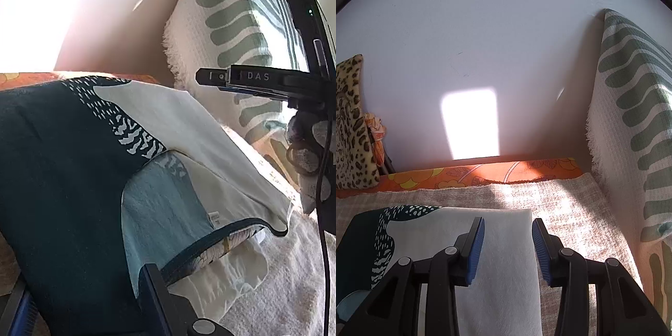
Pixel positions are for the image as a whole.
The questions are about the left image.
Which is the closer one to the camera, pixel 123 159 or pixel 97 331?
pixel 97 331

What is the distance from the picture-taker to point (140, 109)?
0.27m

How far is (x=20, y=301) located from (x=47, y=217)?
0.167ft

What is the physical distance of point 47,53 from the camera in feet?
1.58

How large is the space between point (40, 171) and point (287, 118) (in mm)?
525

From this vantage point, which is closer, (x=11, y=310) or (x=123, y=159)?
(x=11, y=310)

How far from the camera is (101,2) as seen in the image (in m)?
0.49

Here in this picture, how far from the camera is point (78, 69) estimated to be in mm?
563

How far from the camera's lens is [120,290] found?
116 millimetres

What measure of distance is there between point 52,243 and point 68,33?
48.3 centimetres

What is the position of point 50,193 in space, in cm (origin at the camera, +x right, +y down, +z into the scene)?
(-5.9, 1.3, 14.0)

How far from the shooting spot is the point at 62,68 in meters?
0.53

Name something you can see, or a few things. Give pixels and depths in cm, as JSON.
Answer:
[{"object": "small garment", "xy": [77, 184], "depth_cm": 15.5}]

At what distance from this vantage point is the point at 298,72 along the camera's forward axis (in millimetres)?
215

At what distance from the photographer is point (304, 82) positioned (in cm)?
21.1

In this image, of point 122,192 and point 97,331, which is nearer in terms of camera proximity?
point 97,331

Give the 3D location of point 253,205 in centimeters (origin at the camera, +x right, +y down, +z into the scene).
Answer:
(7.2, 2.9, 23.7)

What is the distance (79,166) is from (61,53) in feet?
1.40
